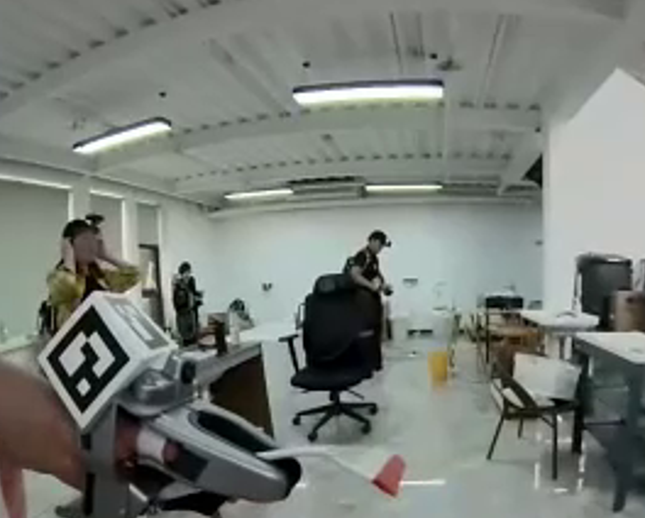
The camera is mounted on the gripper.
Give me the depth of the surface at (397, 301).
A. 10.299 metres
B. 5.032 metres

B.

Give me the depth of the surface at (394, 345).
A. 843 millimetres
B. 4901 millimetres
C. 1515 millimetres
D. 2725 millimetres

B.

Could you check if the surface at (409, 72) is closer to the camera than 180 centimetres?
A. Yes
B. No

B.

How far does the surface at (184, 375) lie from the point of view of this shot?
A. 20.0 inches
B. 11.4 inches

B.

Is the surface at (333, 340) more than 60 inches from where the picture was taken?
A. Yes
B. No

A.

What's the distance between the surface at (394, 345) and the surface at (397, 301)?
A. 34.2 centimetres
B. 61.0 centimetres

B.

